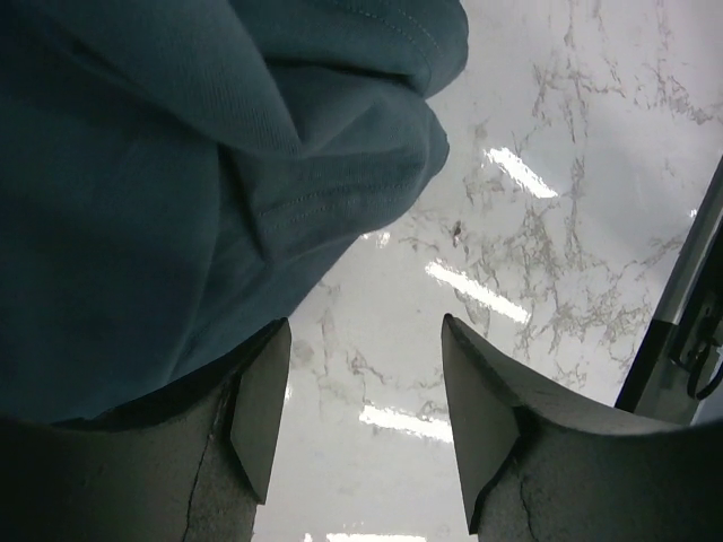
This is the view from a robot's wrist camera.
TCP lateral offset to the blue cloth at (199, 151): left by 0.047 m
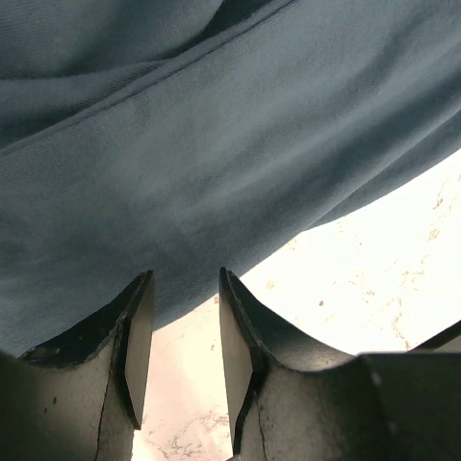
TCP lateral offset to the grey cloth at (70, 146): left by 0.031 m
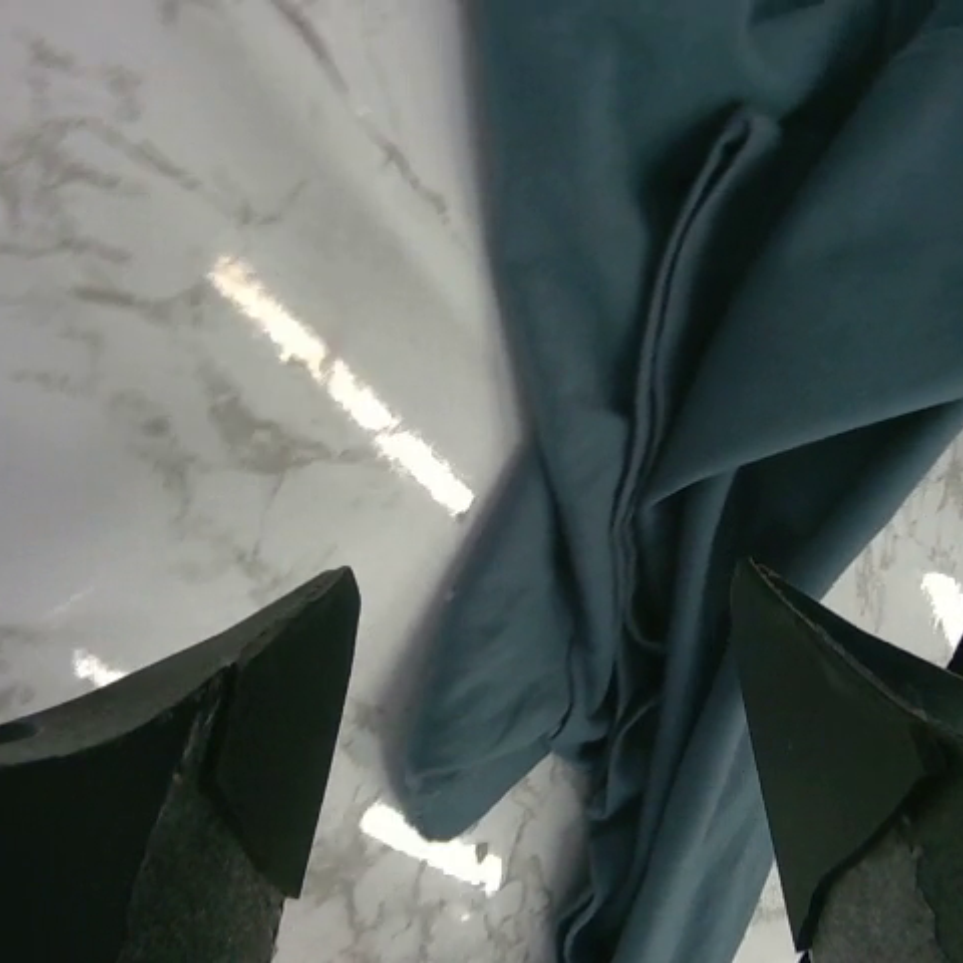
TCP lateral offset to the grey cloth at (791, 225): right by 0.072 m
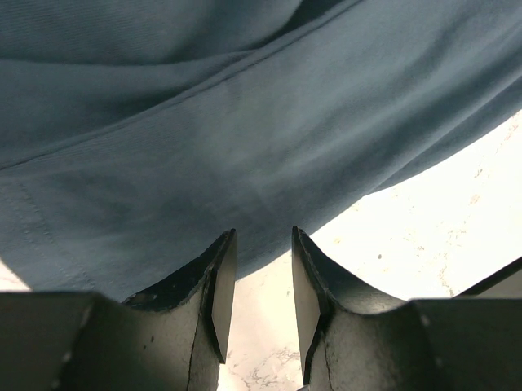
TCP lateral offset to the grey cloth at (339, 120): right by 0.037 m
